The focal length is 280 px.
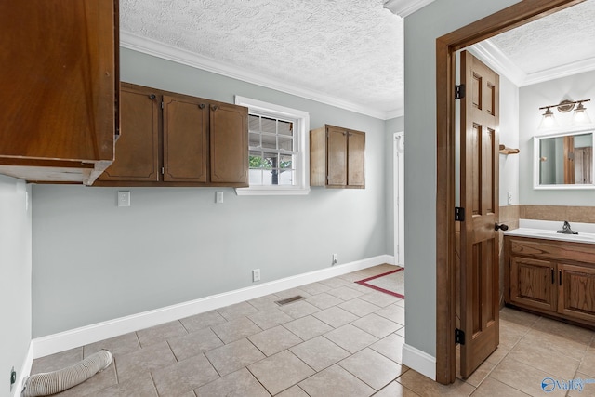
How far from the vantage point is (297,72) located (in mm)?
3373

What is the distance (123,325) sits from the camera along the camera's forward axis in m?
2.55

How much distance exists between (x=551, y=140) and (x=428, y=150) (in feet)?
7.70

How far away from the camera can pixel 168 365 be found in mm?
2094

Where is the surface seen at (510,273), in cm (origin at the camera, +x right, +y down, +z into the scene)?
(231, 82, 304)

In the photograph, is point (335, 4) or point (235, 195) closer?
point (335, 4)

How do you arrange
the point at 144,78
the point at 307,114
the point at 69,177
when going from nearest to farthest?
the point at 69,177, the point at 144,78, the point at 307,114

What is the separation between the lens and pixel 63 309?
7.63ft

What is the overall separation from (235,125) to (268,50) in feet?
2.72

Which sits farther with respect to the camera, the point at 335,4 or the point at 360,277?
the point at 360,277

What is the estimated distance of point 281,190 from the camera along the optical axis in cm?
365

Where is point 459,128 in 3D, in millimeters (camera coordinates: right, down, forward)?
(1086, -467, 1879)

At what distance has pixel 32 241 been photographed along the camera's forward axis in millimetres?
2197

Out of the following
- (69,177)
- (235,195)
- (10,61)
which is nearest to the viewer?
(10,61)

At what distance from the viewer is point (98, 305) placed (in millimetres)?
2459

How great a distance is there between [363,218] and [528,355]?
2.81m

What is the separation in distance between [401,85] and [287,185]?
203 cm

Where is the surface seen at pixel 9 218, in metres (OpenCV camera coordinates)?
(-1.60, 0.11, 1.56)

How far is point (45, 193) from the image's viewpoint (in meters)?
2.25

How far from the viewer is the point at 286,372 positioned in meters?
2.01

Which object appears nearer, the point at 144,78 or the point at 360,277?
the point at 144,78

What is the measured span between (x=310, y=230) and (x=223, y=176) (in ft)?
5.36

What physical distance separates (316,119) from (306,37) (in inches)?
58.4
